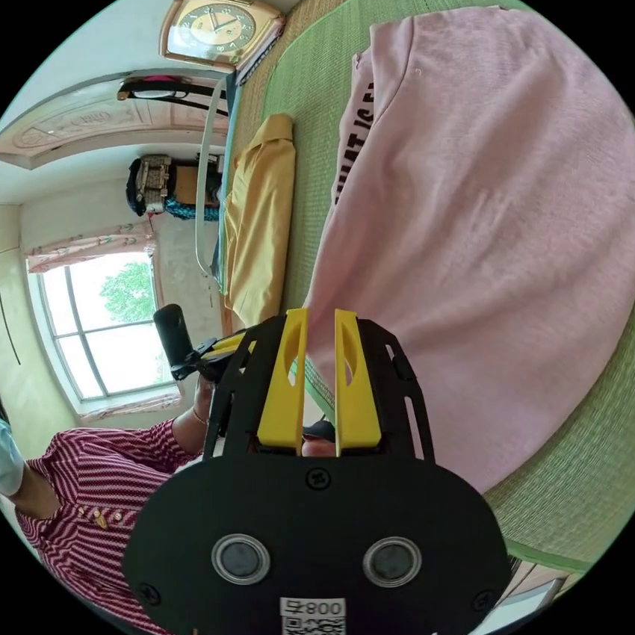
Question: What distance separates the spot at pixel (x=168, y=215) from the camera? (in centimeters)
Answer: Around 239.6 centimeters.

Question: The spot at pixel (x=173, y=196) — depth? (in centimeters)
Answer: Around 181.9 centimeters.

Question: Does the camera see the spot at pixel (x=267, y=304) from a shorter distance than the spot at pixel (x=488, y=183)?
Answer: No.

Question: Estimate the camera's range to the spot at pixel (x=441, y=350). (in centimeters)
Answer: Around 17.3 centimeters.

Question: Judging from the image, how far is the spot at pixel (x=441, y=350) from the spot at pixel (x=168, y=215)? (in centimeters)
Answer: Around 351.0 centimeters.

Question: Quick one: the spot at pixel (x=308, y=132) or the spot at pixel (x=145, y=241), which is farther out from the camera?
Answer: The spot at pixel (x=145, y=241).

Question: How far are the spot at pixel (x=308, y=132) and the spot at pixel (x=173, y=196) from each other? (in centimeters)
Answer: Around 244.1 centimeters.

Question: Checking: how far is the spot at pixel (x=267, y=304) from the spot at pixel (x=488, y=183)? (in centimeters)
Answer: Around 38.2 centimeters.

